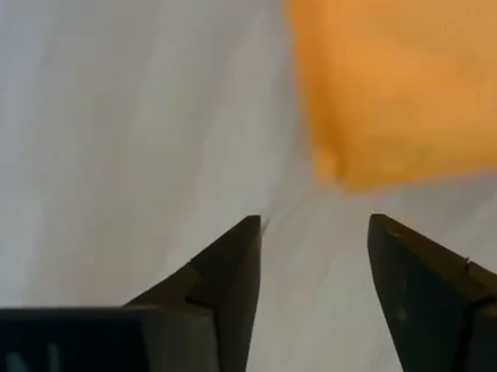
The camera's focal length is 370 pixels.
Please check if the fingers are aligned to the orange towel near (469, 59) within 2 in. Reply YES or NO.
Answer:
NO
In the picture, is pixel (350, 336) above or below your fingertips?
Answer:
below
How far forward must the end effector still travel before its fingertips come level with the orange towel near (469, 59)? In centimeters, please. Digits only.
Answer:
8.1
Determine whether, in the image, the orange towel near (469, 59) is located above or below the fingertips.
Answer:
above
